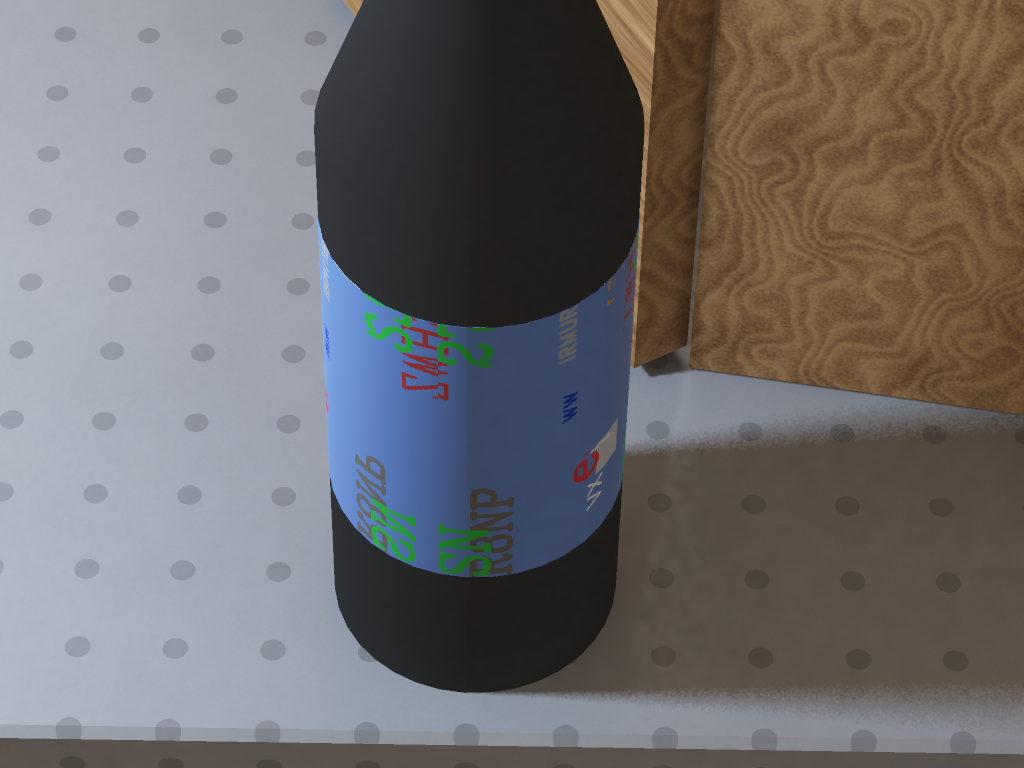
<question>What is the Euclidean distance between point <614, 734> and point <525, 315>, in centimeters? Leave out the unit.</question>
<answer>11.9</answer>
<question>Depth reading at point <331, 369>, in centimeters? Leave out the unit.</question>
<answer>63.5</answer>
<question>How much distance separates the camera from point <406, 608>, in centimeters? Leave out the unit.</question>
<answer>66.8</answer>
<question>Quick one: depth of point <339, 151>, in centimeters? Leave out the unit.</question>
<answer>58.6</answer>
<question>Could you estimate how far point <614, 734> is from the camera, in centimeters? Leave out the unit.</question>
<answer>67.9</answer>
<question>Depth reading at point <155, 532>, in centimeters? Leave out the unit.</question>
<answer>71.1</answer>
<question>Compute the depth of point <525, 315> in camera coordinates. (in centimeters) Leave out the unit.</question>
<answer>59.6</answer>
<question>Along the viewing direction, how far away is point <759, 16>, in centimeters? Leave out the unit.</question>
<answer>65.7</answer>
